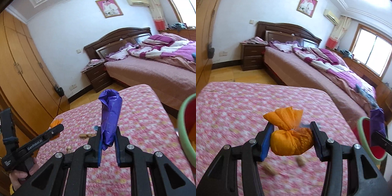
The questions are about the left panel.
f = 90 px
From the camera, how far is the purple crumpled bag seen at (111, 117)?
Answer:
about 10 centimetres
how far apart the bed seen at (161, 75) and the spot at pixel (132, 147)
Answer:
about 76 centimetres
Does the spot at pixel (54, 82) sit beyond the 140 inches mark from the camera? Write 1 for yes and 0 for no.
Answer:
0
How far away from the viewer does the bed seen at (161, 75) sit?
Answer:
about 61 centimetres
